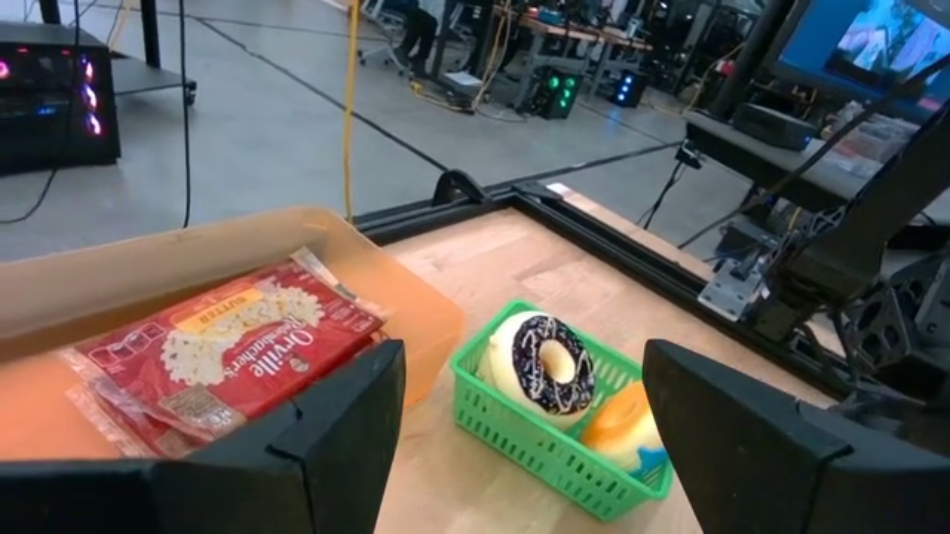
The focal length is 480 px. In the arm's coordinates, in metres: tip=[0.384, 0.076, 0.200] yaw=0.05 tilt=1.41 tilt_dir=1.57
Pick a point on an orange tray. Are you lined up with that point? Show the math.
Orange tray: pixel (401, 289)
Going straight down, the gripper lands: below the image
Offset right in the image ~ -0.030 m
Offset up in the image ~ 0.235 m
Image right, in the arm's axes = (cos(yaw), sin(yaw)) = (cos(0.05), sin(0.05)) = (0.999, 0.050)
Image up, in the arm's axes = (-sin(yaw), cos(yaw)) = (-0.050, 0.999)
Move = offset right * image right + offset up * image up = -0.030 * (0.999, 0.050) + 0.235 * (-0.050, 0.999) = (-0.042, 0.233) m
Target = tip + move = (0.384, 0.076) + (-0.042, 0.233) = (0.342, 0.309) m
Distance to move = sqrt((-0.042)**2 + 0.233**2) = 0.237 m
Lined up (within 0.02 m)? 0.237 >= 0.02, so no
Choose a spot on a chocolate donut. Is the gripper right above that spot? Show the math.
Chocolate donut: pixel (542, 364)
Going straight down, the gripper lands: below the image
Offset right in the image ~ 0.071 m
Offset up in the image ~ 0.163 m
Image right, in the arm's axes = (cos(yaw), sin(yaw)) = (cos(0.05), sin(0.05)) = (0.999, 0.050)
Image up, in the arm's axes = (-sin(yaw), cos(yaw)) = (-0.050, 0.999)
Move = offset right * image right + offset up * image up = 0.071 * (0.999, 0.050) + 0.163 * (-0.050, 0.999) = (0.063, 0.166) m
Target = tip + move = (0.384, 0.076) + (0.063, 0.166) = (0.447, 0.242) m
Distance to move = sqrt(0.063**2 + 0.166**2) = 0.178 m
Lined up (within 0.02 m)? 0.178 >= 0.02, so no
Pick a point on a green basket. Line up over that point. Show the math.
Green basket: pixel (549, 454)
Going straight down, the gripper lands: below the image
Offset right in the image ~ 0.087 m
Offset up in the image ~ 0.124 m
Image right, in the arm's axes = (cos(yaw), sin(yaw)) = (cos(0.05), sin(0.05)) = (0.999, 0.050)
Image up, in the arm's axes = (-sin(yaw), cos(yaw)) = (-0.050, 0.999)
Move = offset right * image right + offset up * image up = 0.087 * (0.999, 0.050) + 0.124 * (-0.050, 0.999) = (0.081, 0.128) m
Target = tip + move = (0.384, 0.076) + (0.081, 0.128) = (0.465, 0.204) m
Distance to move = sqrt(0.081**2 + 0.128**2) = 0.151 m
Already lined up (within 0.02 m)? 0.151 >= 0.02, so no
